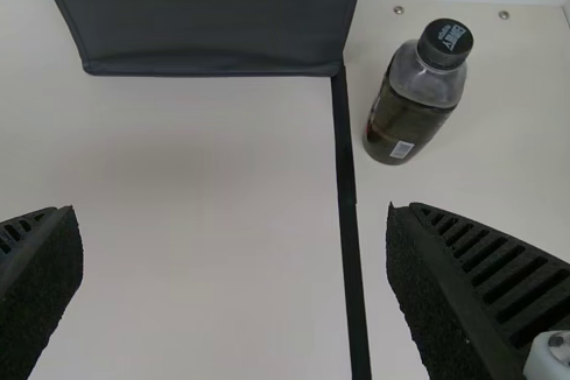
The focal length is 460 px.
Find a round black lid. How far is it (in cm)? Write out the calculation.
Position in the image: (445, 43)
Edges: (423, 32), (467, 56)
Apparent size = sqrt((467 - 423)^2 + (56 - 32)^2) = 50 px
Real size: about 3.9 cm
Depth = focal length * real size / apparent size = 460 * 3.9 / 50 = 35.9 cm
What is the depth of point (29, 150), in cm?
47.9
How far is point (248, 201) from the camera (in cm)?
46.6
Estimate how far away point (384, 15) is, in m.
0.584
